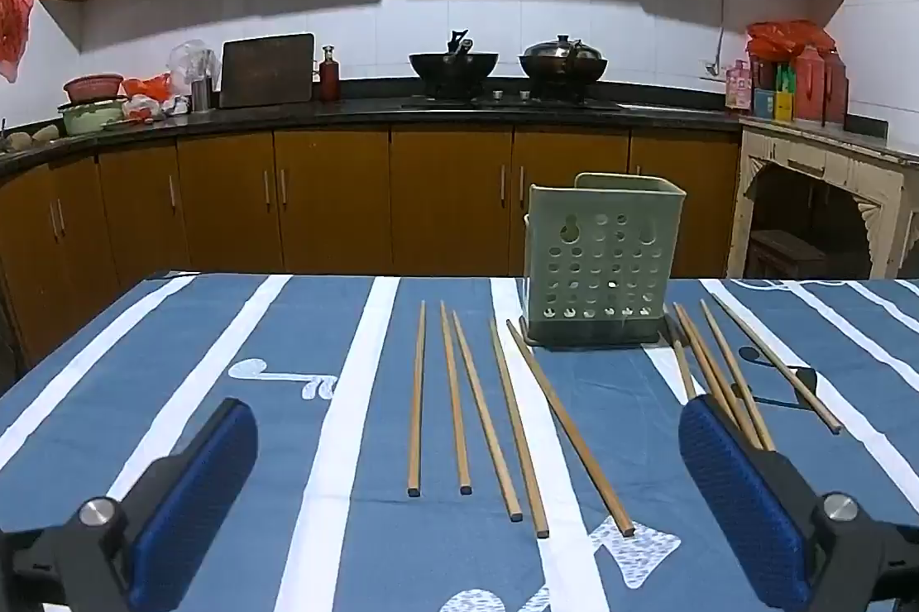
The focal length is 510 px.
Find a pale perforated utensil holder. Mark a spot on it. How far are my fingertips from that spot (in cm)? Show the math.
Where the fingertips would meet: pixel (470, 394), depth ≈ 13.1 cm
Pale perforated utensil holder: pixel (599, 243), depth ≈ 41.3 cm
Forward = object depth − fingertip depth = 41.3 − 13.1 = 28.2 cm
Right of the fingertips ≈ 10.6 cm
Down from the fingertips ≈ -5.0 cm
Distance = √(forward² + right² + down²) = √(28.2² + 10.6² + (-5.0)²) = 30.5 cm
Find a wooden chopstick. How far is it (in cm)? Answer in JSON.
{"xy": [557, 408], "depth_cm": 35.2}
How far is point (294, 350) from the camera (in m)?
0.426
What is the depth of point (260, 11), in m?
1.858
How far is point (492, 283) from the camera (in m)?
0.577
